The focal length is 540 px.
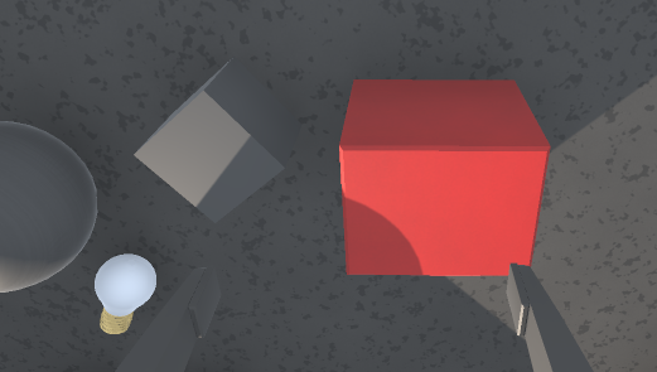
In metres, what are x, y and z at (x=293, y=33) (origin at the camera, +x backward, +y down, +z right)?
(-0.211, -0.059, -0.013)

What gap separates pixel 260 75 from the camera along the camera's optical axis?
8.71 inches

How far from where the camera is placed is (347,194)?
0.172 m

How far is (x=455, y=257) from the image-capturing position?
18.0cm

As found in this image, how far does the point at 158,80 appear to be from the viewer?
8.98 inches

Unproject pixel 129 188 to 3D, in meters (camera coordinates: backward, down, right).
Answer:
(-0.257, 0.001, -0.089)

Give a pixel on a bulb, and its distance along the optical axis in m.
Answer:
(122, 290), 0.256 m

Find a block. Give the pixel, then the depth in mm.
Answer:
(222, 141), 195 mm

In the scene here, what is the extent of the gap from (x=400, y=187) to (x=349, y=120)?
0.098 feet

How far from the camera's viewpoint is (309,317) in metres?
0.287

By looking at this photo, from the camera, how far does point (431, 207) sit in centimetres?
17.1

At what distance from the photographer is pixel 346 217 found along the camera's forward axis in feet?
0.580

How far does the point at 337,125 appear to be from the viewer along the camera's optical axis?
0.750 ft
